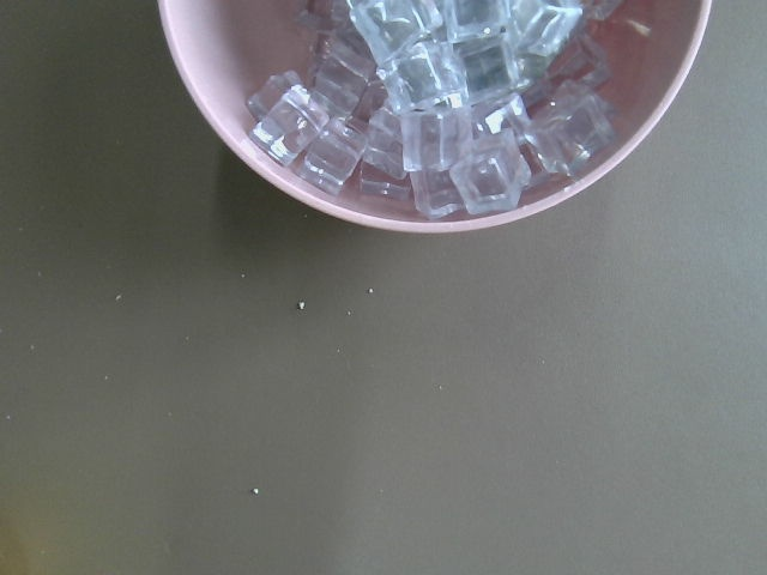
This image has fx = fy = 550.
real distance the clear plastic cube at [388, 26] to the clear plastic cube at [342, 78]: 38 mm.
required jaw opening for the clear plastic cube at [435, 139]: 27 mm.
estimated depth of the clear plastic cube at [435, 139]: 216 mm.
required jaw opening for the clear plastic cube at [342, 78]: 22 mm.
